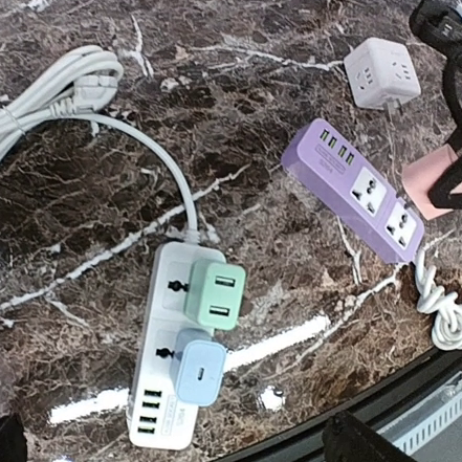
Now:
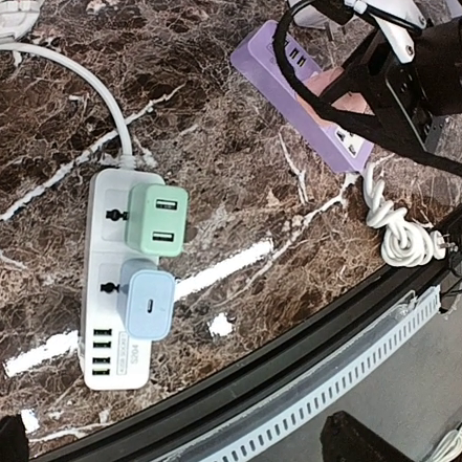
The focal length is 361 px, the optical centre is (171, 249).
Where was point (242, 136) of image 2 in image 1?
[302, 217]
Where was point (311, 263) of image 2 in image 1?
[361, 343]
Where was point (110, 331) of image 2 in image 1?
[160, 393]
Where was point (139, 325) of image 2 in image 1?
[189, 390]
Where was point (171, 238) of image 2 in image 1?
[226, 313]
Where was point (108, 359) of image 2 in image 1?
[154, 419]
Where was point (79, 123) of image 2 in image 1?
[149, 195]
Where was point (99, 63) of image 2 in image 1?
[170, 139]
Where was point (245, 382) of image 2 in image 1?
[285, 455]
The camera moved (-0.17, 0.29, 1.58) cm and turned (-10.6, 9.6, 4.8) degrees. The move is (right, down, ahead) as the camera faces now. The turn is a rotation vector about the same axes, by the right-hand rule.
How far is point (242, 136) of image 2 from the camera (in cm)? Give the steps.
Same point in image 1: (302, 217)
Lens distortion: too large to triangulate
Depth by eye: about 29.2 cm
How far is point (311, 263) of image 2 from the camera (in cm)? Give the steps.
Same point in image 1: (361, 343)
Lens distortion: too large to triangulate
Depth by eye: about 33.2 cm
